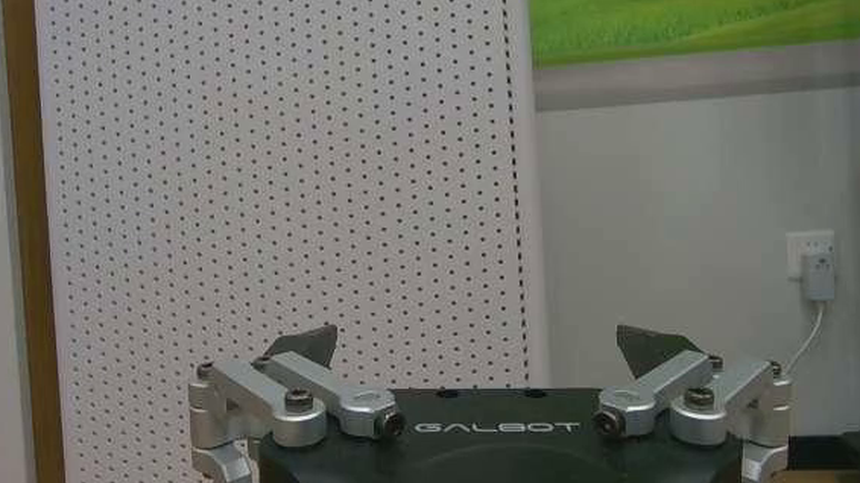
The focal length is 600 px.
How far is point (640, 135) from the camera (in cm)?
110.0
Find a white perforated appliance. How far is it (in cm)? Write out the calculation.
Pixel: (278, 131)
Opposite edges: (48, 196), (532, 166)
Size in pixels = sqrt((532 - 48)^2 + (196 - 166)^2) = 485 px
Real size: about 53.0 cm
Distance from the camera = focal length * real size / size in pixels = 600 * 53.0 / 485 = 65.6 cm
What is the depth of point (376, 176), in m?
0.620
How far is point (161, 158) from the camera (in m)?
0.641
